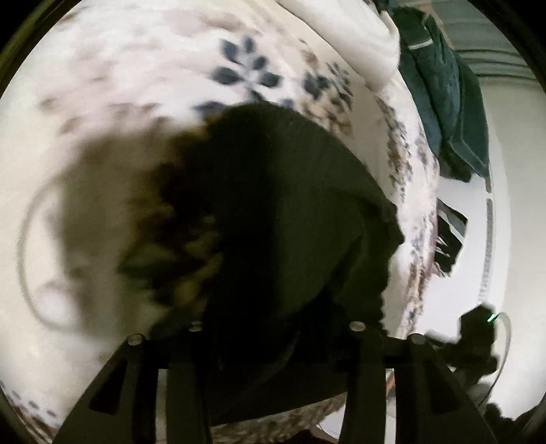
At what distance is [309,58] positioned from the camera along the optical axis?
194 millimetres

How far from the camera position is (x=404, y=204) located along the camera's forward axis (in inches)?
15.45

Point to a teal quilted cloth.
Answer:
(440, 85)

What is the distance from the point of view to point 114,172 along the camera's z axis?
0.083 meters

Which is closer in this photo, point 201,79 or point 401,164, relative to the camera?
point 201,79

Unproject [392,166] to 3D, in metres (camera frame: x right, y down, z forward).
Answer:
(0.226, -0.127, 0.348)

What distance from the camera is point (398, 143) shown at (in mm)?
377

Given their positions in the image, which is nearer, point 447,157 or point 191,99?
point 191,99

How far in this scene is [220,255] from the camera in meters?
0.129

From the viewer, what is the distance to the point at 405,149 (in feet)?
1.352

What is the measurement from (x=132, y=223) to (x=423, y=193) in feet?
2.294

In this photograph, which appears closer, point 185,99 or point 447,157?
point 185,99

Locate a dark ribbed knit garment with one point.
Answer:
[290,191]

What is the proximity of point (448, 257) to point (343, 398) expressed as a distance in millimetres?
811

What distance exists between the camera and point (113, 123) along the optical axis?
0.074 m

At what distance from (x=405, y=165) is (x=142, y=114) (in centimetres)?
50.1

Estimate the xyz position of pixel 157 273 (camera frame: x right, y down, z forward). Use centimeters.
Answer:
(-6.8, 2.3, 10.5)

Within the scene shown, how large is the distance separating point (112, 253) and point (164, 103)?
0.088 metres

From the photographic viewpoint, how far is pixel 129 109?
0.078 m
